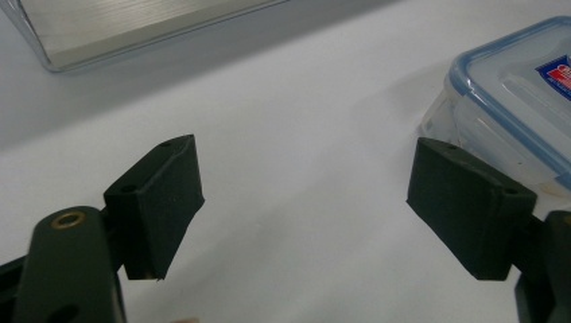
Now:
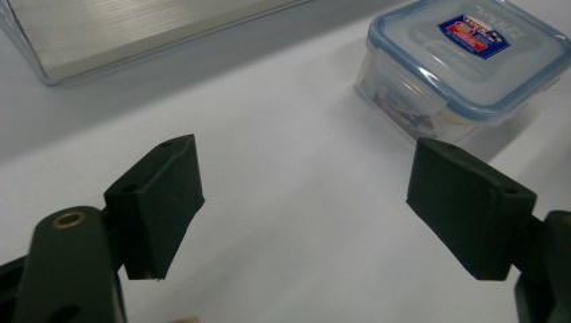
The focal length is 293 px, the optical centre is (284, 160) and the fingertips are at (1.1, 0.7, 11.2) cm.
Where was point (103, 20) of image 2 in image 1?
[108, 6]
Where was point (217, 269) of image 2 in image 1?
[220, 269]
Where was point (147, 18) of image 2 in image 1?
[153, 4]
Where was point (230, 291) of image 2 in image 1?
[234, 292]
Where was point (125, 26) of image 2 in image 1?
[132, 12]
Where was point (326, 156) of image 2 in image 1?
[336, 156]
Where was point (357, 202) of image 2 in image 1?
[366, 204]
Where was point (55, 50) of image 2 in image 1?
[59, 35]
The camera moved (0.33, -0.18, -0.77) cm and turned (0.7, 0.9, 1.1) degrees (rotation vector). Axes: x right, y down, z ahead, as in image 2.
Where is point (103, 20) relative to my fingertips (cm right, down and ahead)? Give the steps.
Match in image 1: (108, 6)
Lens distortion: small
Corrected for the turn = (108, 6) rotated by (-0.7, -0.9, -1.1) degrees = (100, 13)
Parallax in y = 13 - 20 = -7 px, too small to triangulate
Depth ≈ 20.4 cm
Right of the camera ≈ -12.8 cm
Down from the camera ≈ -9.9 cm
From the fingertips = (right, down, depth) - fingertips = (-12.8, -9.9, 20.4) - (1.1, 0.7, 11.2) = (-13.9, -10.6, 9.2) cm
Between the fingers? no
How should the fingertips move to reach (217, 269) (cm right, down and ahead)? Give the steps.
Match in image 1: (220, 269)
Lens distortion: small
Corrected for the turn = (220, 269) rotated by (-0.7, -0.9, -1.1) degrees = (217, 275)
Parallax in y = 275 - 269 = 6 px, too small to triangulate
Depth ≈ 13.8 cm
Right of the camera = (x - centre x) × depth / focal length = (217 - 284) × 13.8 / 293 = -3.2 cm
Down from the camera = (y - centre y) × depth / focal length = (269 - 160) × 13.8 / 293 = 5.1 cm
From the fingertips = (right, down, depth) - fingertips = (-3.2, 5.1, 13.8) - (1.1, 0.7, 11.2) = (-4.3, 4.4, 2.6) cm
Between the fingers? no
